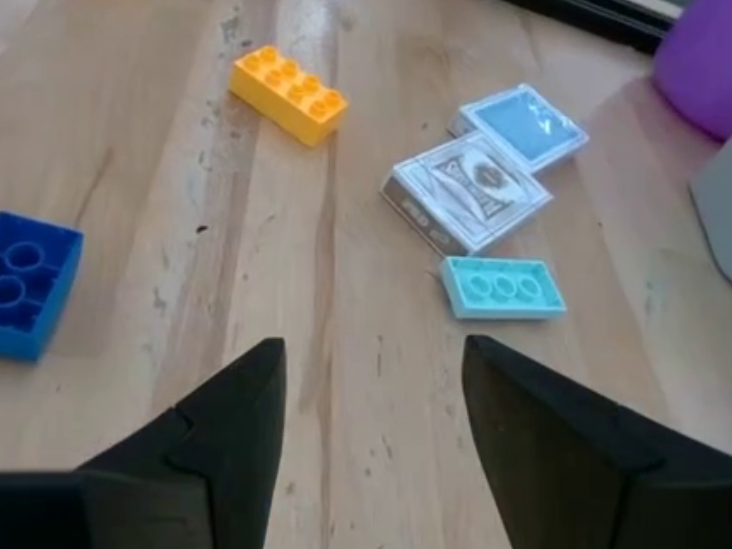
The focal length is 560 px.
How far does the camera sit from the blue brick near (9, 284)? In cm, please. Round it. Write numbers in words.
nineteen centimetres
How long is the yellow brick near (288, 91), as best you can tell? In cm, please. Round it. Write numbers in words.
seven centimetres
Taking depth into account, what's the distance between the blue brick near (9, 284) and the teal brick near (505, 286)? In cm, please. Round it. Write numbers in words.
twenty-three centimetres
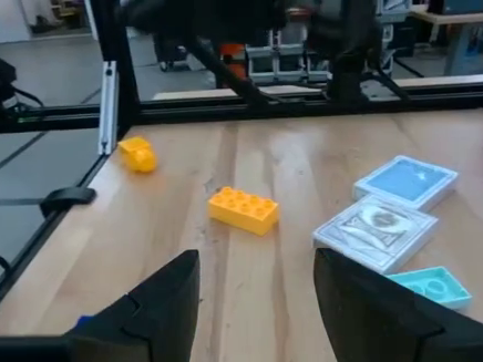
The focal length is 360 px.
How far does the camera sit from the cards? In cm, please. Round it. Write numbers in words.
thirty centimetres
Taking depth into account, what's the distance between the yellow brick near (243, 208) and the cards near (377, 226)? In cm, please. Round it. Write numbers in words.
twelve centimetres
